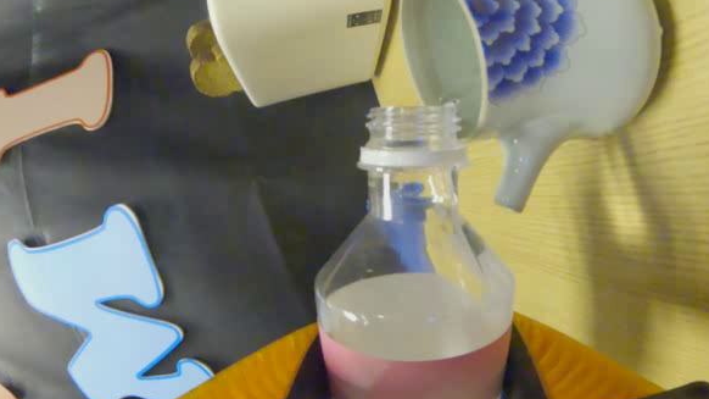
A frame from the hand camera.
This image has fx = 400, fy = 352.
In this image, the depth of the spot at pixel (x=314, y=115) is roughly 56 cm.
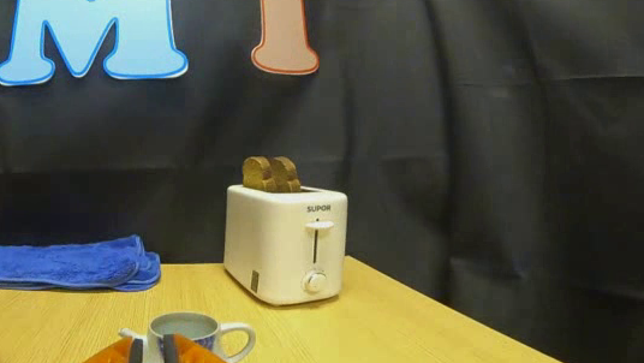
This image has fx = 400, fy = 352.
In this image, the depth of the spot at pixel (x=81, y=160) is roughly 54 cm.
